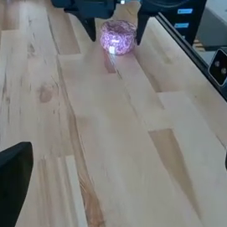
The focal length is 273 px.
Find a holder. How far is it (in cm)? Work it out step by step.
Location: (119, 36)
Endpoints: (116, 55), (119, 20)
Size in pixels = √((119 - 116)² + (55 - 20)²) = 35 px
Real size ≈ 6.1 cm
Depth = focal length × real size / size in pixels = 273 × 6.1 / 35 = 47.6 cm
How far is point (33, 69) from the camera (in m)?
0.422
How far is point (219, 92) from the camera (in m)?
0.407
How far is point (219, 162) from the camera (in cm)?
31.1
